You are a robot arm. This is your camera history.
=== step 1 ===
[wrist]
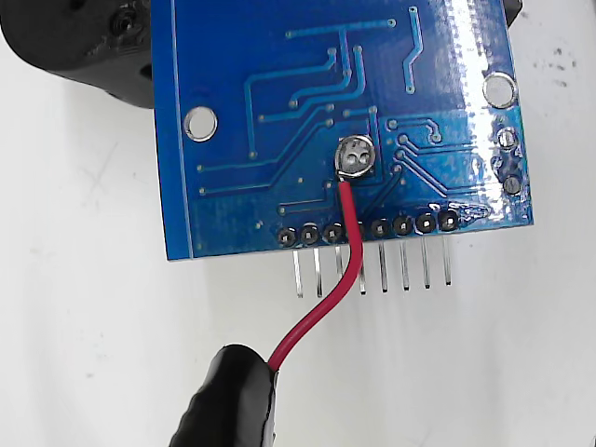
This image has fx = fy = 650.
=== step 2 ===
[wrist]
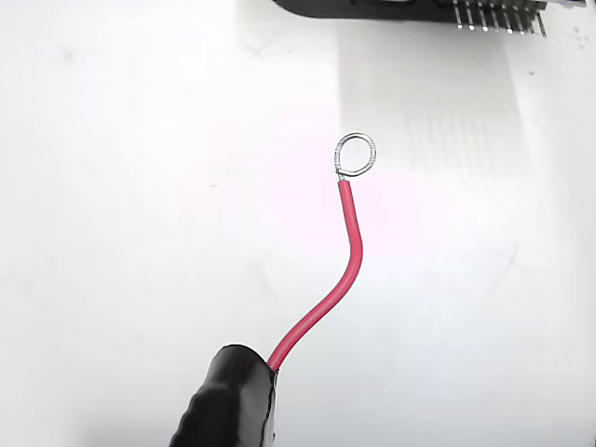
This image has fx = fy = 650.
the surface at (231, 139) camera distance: 29.2 cm
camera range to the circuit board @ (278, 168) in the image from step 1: 14.7 cm
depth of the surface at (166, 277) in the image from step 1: 23.5 cm
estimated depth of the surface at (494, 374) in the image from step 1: 22.2 cm
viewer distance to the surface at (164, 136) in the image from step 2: 29.3 cm
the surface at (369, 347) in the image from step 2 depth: 25.2 cm
